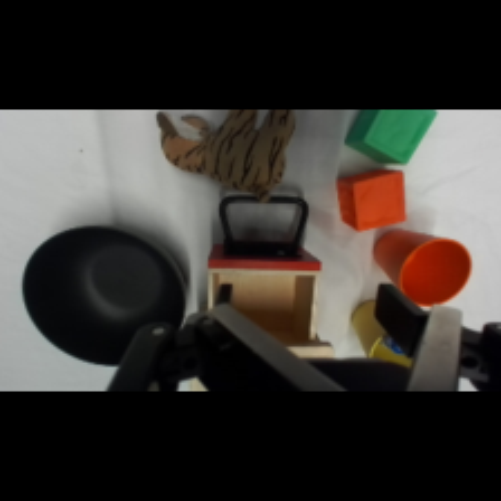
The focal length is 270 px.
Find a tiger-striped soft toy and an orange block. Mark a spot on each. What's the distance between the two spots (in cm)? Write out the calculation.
Tiger-striped soft toy: at (238, 155), depth ≈ 26.9 cm
Orange block: at (372, 200), depth ≈ 30.4 cm
Offset across the image ≈ 15.4 cm
Depth offset = 30.4 - 26.9 = 3.5 cm
Straight-line distance = sqrt(offset across the image^2 + depth offset^2) = sqrt(15.4^2 + 3.5^2) = 15.8 cm
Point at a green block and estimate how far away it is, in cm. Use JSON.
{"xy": [388, 137], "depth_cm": 28.2}
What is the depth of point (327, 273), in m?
0.38
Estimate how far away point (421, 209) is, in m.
0.36
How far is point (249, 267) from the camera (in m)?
0.28
